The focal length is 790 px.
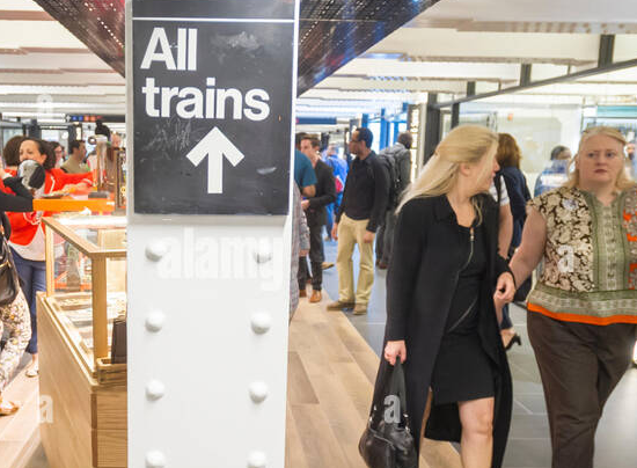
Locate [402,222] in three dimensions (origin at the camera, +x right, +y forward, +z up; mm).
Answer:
(325, 3287, 35)

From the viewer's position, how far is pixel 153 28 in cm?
150

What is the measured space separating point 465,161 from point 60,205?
9.20 feet

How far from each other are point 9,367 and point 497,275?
320 centimetres

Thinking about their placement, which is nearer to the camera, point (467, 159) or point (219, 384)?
point (219, 384)

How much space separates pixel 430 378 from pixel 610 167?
120 centimetres

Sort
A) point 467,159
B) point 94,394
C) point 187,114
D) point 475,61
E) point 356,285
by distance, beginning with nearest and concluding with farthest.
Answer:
1. point 187,114
2. point 94,394
3. point 467,159
4. point 475,61
5. point 356,285

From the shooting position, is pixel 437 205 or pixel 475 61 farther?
pixel 475 61

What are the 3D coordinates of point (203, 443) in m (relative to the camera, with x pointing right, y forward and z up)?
(-0.24, 1.58, -0.43)

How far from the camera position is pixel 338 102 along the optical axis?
57.6 feet

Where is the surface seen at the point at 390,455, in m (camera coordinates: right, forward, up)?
(0.28, 3.14, -0.89)

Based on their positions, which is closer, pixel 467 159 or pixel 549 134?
pixel 467 159

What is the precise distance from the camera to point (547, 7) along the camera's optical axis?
5825 mm

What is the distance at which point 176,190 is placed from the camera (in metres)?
1.52

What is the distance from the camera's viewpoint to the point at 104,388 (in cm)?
245

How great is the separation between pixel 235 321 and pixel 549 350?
95.9 inches

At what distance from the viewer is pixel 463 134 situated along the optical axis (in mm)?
3371

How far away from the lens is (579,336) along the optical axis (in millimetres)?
3623

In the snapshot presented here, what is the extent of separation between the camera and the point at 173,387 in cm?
157

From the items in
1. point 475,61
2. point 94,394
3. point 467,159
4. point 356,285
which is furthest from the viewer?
point 356,285

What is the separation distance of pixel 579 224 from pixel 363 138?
5.13 m

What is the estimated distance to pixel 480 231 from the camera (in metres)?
3.37

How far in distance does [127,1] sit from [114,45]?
2.48 meters
